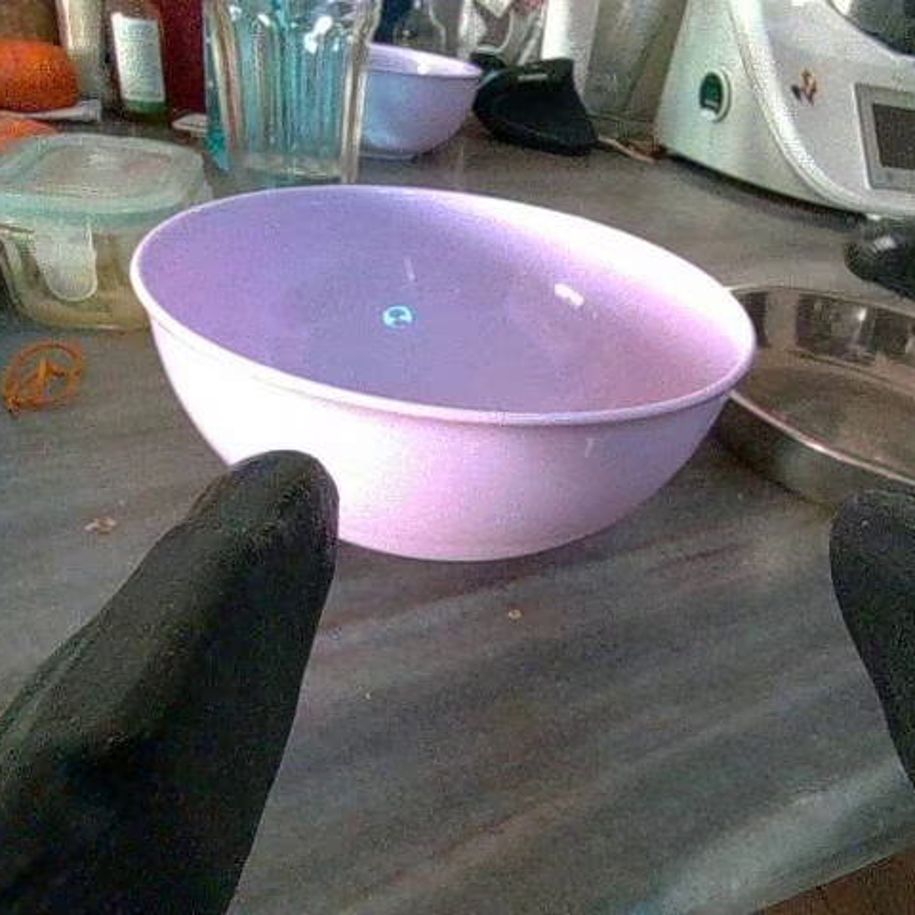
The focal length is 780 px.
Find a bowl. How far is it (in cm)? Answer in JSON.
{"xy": [429, 365], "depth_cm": 24.3}
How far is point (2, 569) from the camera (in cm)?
16.8
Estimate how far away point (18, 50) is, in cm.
45.5
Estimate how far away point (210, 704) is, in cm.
6.4
